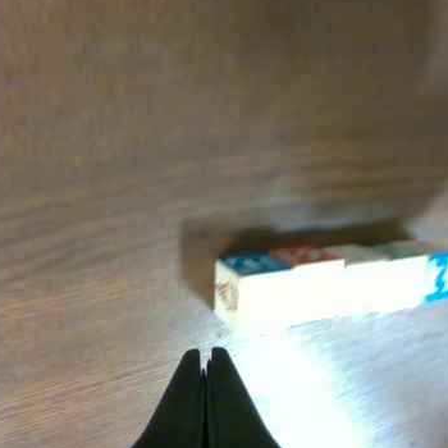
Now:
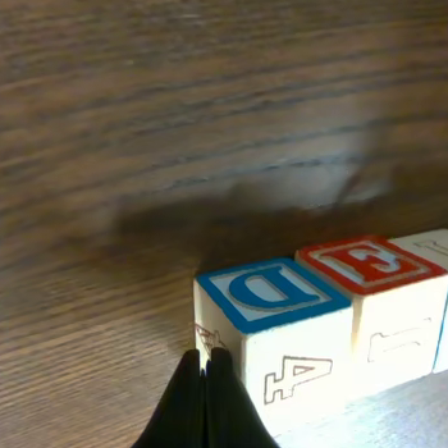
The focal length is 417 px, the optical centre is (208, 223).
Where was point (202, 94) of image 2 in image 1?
[229, 173]
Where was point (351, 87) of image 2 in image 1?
[301, 170]
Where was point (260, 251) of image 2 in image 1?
[254, 252]
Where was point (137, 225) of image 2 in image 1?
[196, 234]
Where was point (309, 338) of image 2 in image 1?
[277, 286]
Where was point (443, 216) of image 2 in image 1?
[358, 240]
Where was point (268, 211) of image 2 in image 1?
[259, 231]
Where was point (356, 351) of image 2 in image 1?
[300, 296]
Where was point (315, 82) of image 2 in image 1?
[282, 168]
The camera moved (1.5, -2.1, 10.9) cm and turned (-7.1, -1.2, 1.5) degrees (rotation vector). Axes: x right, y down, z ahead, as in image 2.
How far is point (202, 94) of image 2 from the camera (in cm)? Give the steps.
Match in image 1: (229, 173)
Lens distortion: small
Without the rotation = (229, 173) rotated by (7.1, 1.2, -1.5) degrees = (236, 119)
Disparity in x = 236 - 202 = 34 px
Pixels from centre = 236 - 208 = 28 px
Depth = (focal length * move right - pixels from centre * move ahead) / disparity = (417 * 1.5 - 28 * 10.9) / 34 = (625.5 - 305.2) / 34 = 320.3 / 34 = 9.4 cm
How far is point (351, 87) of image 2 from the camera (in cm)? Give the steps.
Match in image 1: (301, 170)
Lens distortion: small
Without the rotation = (301, 170) rotated by (7.1, 1.2, -1.5) degrees = (310, 113)
Disparity in x = 310 - 351 = -41 px
Pixels from centre = 310 - 208 = 102 px
Depth = (focal length * move right - pixels from centre * move ahead) / disparity = (417 * 1.5 - 102 * 10.9) / (-41) = (625.5 - 1111.8) / (-41) = -486.3 / (-41) = 11.9 cm
